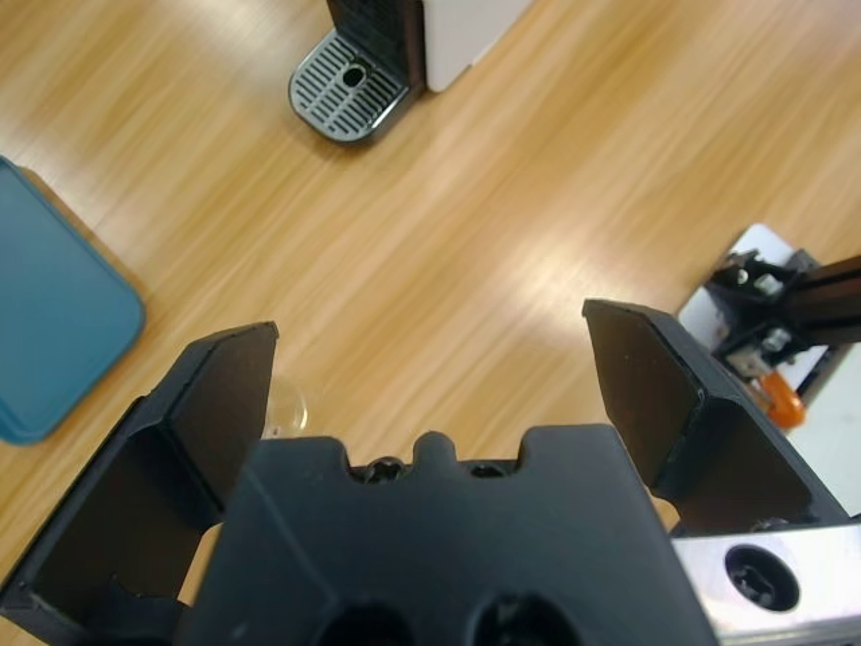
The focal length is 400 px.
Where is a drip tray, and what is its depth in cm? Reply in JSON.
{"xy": [345, 94], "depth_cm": 32.0}
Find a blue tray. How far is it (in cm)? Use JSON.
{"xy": [70, 312], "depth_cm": 33.8}
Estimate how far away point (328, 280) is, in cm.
33.6
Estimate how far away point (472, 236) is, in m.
0.337
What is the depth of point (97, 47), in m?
0.351
